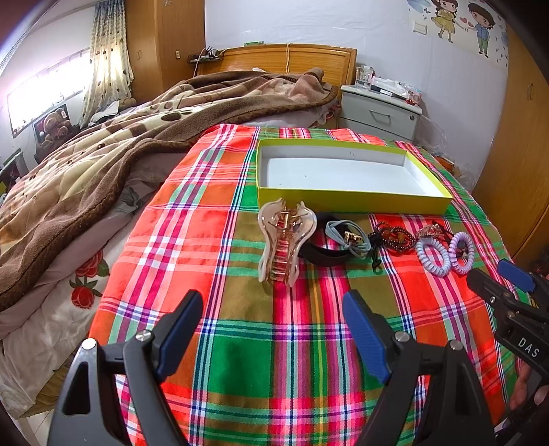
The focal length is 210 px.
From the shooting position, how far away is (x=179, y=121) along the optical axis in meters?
0.467

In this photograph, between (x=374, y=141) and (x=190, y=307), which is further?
(x=374, y=141)

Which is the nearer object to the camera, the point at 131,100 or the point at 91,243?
the point at 91,243

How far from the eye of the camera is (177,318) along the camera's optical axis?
0.084 m

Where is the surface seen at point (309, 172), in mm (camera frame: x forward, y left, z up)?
(299, -56, 94)

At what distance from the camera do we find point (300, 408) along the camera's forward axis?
10.4 cm

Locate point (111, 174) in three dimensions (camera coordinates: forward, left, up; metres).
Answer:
(0.356, 0.358, 0.138)

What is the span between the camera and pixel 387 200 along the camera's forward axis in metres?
0.224

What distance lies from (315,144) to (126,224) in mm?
406

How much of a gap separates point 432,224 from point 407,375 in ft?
0.830

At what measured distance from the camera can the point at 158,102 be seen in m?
0.950

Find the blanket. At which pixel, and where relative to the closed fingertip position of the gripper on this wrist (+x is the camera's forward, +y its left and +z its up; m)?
(102, 147), offset (0.422, 0.639, 0.369)

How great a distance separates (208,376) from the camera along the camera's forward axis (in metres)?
0.117

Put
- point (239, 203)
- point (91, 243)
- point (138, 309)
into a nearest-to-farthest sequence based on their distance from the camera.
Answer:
point (138, 309), point (239, 203), point (91, 243)

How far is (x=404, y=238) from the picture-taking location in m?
0.199

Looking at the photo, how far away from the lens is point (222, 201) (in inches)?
9.91

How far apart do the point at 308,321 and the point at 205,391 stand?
0.304 ft

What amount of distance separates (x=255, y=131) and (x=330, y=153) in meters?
0.180

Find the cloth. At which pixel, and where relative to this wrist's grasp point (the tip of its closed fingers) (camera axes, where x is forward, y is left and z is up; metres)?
[240,343], offset (0.005, 0.022, -0.042)

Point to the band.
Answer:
(322, 256)
